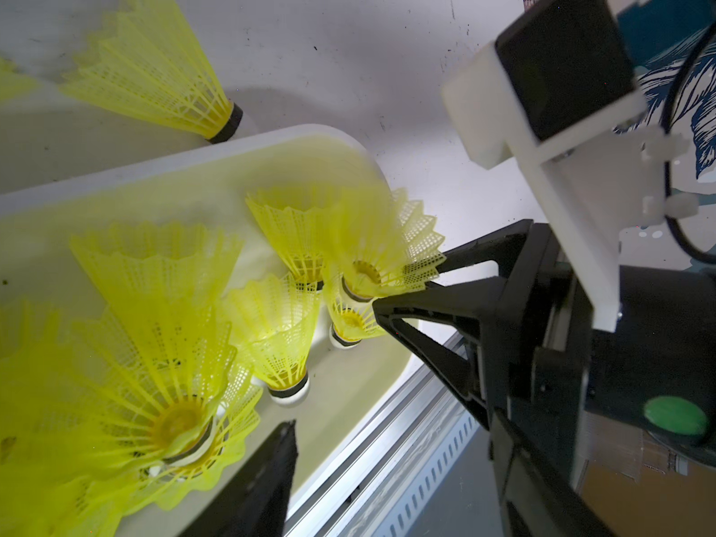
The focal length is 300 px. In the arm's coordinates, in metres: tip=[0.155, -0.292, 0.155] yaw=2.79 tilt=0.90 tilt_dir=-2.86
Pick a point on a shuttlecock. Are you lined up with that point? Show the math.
Shuttlecock: at (143, 73)
Going straight down, the gripper lands at: (261, 358)
Gap right in the image: about -0.054 m
Gap up in the image: about 0.127 m
Image right, in the arm's axes = (cos(yaw), sin(yaw)) = (cos(2.79), sin(2.79)) = (-0.939, 0.344)
Image up, in the arm's axes = (-sin(yaw), cos(yaw)) = (-0.344, -0.939)
Move = gap right * image right + gap up * image up = -0.054 * (-0.939, 0.344) + 0.127 * (-0.344, -0.939) = (0.007, -0.138) m
Target = tip + move = (0.155, -0.292) + (0.007, -0.138) = (0.162, -0.430) m
Distance to move = sqrt(0.007^2 + (-0.138)^2) = 0.138 m
Lined up (within 0.02 m)? 0.138 >= 0.02, so no
